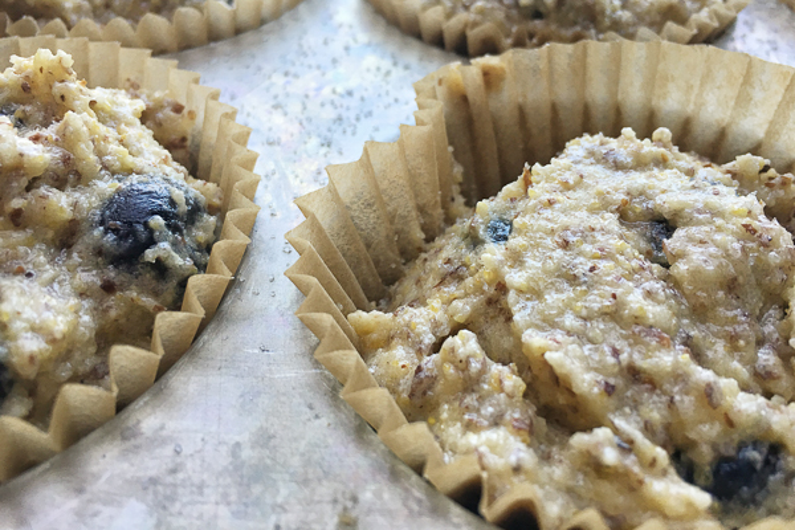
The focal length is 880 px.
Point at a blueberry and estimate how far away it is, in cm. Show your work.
Position in the image: (734, 473)
Edges: (680, 476), (781, 469)
Size in pixels = √((781 − 680)² + (476 − 469)²) = 101 px
Physical size ≈ 1.2 cm
Depth = focal length × physical size ÷ size in pixels = 880 × 1.2 ÷ 101 = 10.5 cm
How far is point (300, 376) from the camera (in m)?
0.116
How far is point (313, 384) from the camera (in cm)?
11.5
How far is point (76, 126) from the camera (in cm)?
12.0
